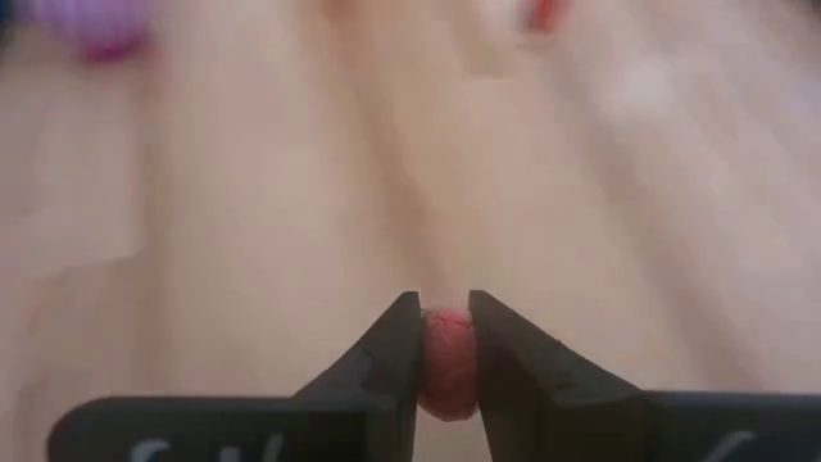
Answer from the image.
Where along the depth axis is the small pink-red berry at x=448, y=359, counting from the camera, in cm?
approx. 8.9 cm

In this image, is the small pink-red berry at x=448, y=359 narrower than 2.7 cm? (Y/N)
Y

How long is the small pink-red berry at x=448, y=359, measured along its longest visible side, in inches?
approx. 0.9 in

